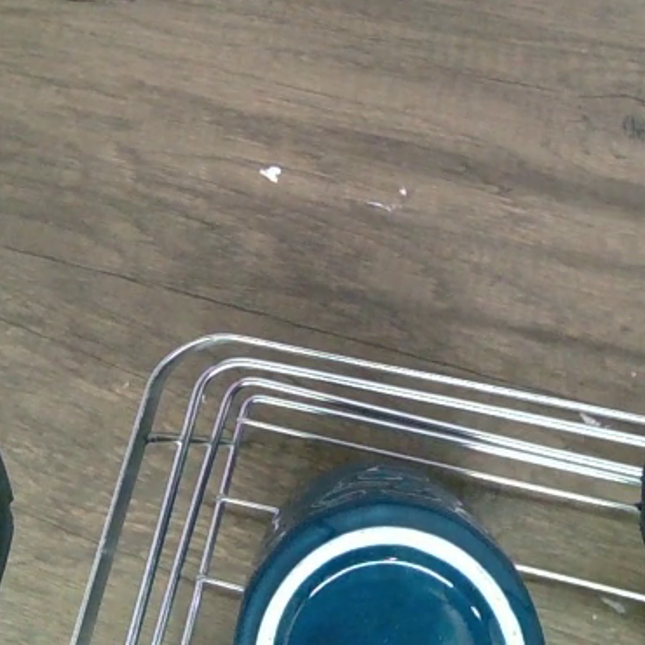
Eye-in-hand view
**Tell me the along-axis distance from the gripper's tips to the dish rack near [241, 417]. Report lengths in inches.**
6.0 inches

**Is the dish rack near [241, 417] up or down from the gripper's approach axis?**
down

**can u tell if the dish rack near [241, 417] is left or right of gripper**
left

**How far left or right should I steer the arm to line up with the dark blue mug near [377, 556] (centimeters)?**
right: 1.4 centimeters

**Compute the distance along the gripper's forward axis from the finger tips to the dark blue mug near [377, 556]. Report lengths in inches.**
2.1 inches

